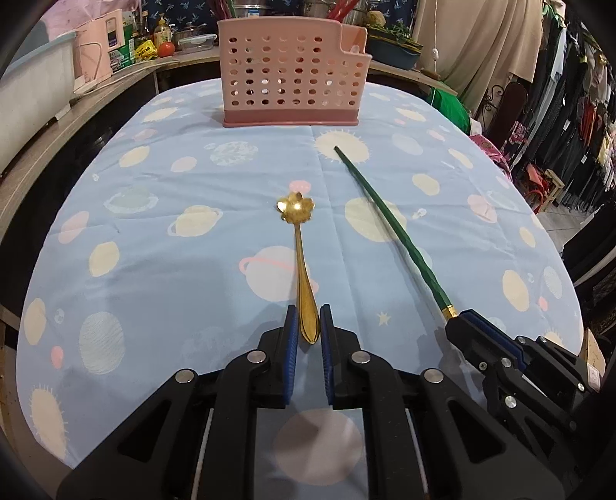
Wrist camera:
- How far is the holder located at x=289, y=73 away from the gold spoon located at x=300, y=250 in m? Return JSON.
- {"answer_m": 0.213}
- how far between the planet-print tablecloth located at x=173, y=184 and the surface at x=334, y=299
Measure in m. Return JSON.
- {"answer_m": 0.179}
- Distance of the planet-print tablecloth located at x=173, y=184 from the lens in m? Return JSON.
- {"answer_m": 0.194}
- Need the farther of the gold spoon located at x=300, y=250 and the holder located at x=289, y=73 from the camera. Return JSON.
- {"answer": "holder"}
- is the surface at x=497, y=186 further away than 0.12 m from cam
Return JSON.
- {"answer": true}
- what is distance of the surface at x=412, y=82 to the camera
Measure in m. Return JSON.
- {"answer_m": 0.717}
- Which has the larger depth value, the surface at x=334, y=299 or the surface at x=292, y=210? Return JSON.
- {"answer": "surface at x=292, y=210"}
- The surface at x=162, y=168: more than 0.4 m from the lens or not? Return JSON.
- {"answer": false}
